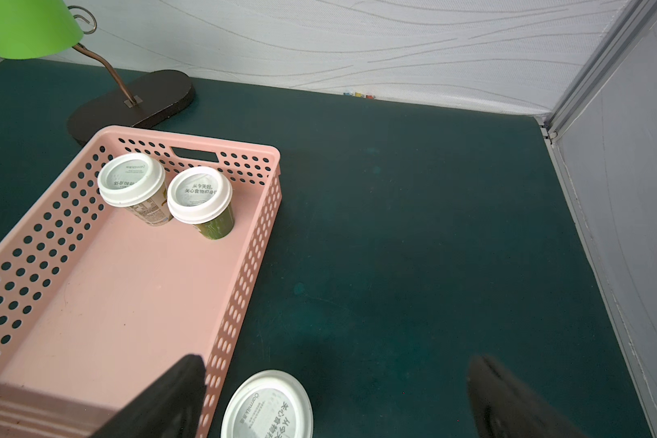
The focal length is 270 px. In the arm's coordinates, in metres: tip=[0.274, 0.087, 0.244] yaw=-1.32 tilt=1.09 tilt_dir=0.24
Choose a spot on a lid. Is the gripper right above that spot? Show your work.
Lid: at (267, 421)
Where the gripper would land: (327, 411)
Offset right in the picture: about -0.049 m
Offset up in the picture: about -0.010 m
Picture right, in the arm's axes = (cos(yaw), sin(yaw)) = (cos(-1.32), sin(-1.32)) = (0.248, -0.969)
Picture up, in the arm's axes = (-sin(yaw), cos(yaw)) = (0.969, 0.248)
Move = offset right * picture right + offset up * picture up = -0.049 * (0.248, -0.969) + (-0.010) * (0.969, 0.248) = (-0.022, 0.045) m
New position = tip + move = (0.274, 0.087) + (-0.022, 0.045) = (0.252, 0.132) m
Distance to move = sqrt((-0.022)^2 + 0.045^2) = 0.050 m
Lined up (within 0.02 m)? 0.050 >= 0.02, so no
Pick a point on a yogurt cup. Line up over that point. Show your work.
Yogurt cup: at (199, 189)
Where the gripper would land: (327, 411)
Offset right in the picture: about -0.164 m
Offset up in the picture: about 0.211 m
Picture right, in the arm's axes = (cos(yaw), sin(yaw)) = (cos(-1.32), sin(-1.32)) = (0.248, -0.969)
Picture up, in the arm's axes = (-sin(yaw), cos(yaw)) = (0.969, 0.248)
Move = offset right * picture right + offset up * picture up = -0.164 * (0.248, -0.969) + 0.211 * (0.969, 0.248) = (0.164, 0.211) m
New position = tip + move = (0.274, 0.087) + (0.164, 0.211) = (0.438, 0.298) m
Distance to move = sqrt(0.164^2 + 0.211^2) = 0.267 m
Lined up to begin with (within 0.02 m)? 0.267 >= 0.02, so no
